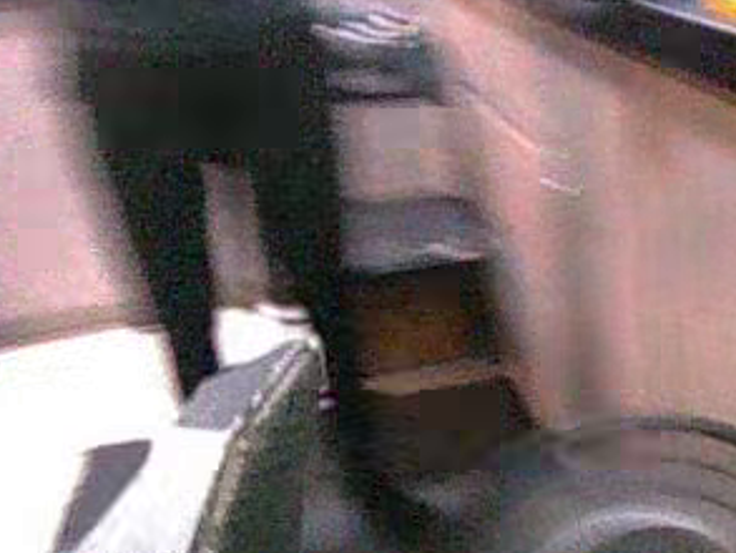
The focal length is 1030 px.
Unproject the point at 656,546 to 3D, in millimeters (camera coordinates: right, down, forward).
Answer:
(203, 190, 702)

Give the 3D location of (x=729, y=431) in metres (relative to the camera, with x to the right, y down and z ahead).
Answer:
(0.251, 0.107, 0.692)

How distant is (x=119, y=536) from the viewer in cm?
8.0

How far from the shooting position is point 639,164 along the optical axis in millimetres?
1014

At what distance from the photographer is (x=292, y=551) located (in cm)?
9.7

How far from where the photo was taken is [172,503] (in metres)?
0.082

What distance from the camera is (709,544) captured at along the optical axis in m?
0.695

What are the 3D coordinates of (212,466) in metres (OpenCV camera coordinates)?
(-0.012, 0.015, 0.085)

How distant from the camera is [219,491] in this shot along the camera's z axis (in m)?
0.082

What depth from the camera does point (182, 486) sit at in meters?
0.083

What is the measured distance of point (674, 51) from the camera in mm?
872

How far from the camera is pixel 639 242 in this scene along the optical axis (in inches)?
41.40
